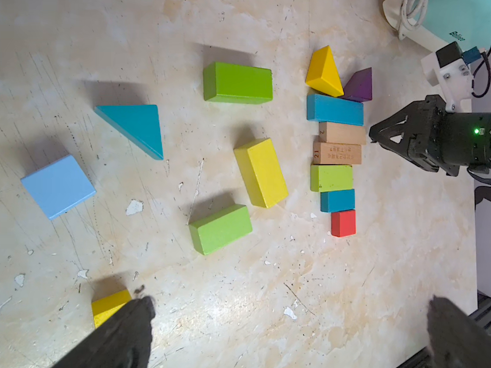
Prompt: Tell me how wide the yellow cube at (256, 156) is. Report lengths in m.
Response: approximately 0.038 meters

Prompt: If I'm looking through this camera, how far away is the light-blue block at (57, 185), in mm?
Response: approximately 190 millimeters

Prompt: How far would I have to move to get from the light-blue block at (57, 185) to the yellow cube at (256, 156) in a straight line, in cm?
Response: approximately 15.2 centimeters

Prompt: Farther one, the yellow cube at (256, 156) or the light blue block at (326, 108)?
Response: the light blue block

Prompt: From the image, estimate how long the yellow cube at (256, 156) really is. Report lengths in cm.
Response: approximately 6.2 centimeters

